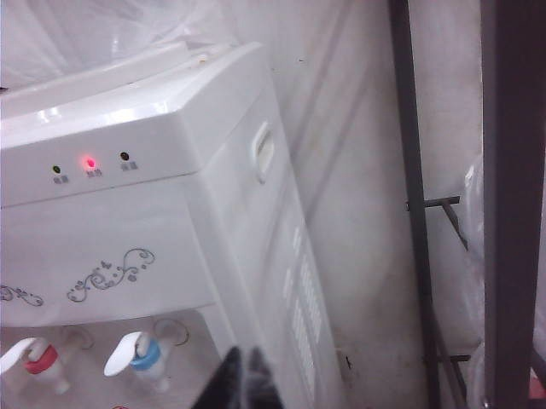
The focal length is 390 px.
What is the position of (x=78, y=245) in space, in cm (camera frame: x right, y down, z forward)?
(-13.9, 3.0, 27.1)

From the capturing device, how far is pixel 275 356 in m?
0.346

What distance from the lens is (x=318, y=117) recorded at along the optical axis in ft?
1.696

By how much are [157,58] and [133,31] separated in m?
0.026

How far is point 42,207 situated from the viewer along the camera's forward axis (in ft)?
0.855

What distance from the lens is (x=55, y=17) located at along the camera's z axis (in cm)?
27.0

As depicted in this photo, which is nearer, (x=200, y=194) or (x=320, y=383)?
(x=200, y=194)

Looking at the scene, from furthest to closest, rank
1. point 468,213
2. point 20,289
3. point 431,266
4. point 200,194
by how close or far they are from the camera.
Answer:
point 431,266
point 468,213
point 20,289
point 200,194

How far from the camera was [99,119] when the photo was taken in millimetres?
232

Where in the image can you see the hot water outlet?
[39, 363]

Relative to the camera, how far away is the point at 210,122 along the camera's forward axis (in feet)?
0.859

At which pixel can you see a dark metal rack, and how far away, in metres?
[511, 213], 0.225 metres

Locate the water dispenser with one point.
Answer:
(127,129)

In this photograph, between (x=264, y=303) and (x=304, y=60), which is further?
(x=304, y=60)

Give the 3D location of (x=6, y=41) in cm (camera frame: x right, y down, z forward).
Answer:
(-19.2, -11.4, 27.3)

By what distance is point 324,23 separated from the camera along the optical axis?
464 mm

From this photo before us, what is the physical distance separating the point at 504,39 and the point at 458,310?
1.763 ft

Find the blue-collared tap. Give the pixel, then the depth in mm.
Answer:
[140,357], 299 mm

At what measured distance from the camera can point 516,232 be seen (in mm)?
230

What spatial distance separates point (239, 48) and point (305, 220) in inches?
11.43

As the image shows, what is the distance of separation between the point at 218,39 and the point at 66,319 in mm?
311
